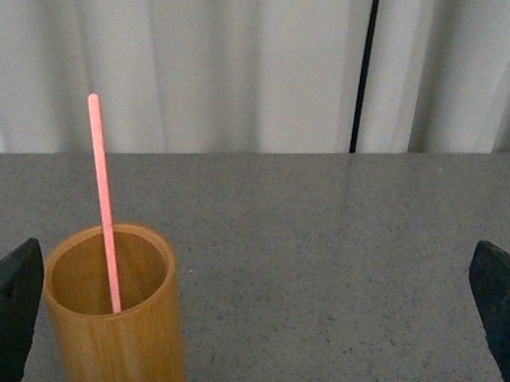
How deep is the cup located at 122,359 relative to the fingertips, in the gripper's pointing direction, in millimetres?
110 millimetres

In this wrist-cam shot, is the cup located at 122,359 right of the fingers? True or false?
False

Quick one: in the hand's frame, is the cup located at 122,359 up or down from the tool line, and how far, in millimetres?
Down 178 millimetres

